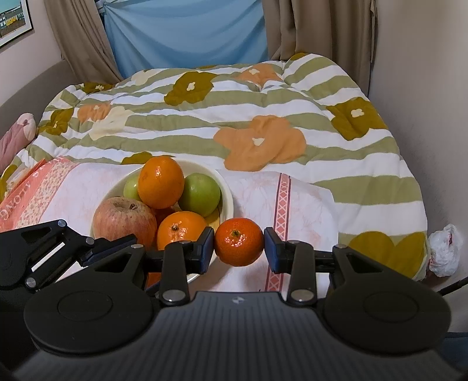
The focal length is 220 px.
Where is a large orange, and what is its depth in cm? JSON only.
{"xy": [161, 180], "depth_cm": 21.1}
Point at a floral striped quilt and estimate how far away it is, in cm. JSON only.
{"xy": [298, 118], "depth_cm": 65.2}
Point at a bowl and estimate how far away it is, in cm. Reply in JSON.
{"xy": [225, 210], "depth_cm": 24.3}
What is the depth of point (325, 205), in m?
0.25
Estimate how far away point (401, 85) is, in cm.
70.3
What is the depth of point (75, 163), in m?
0.42
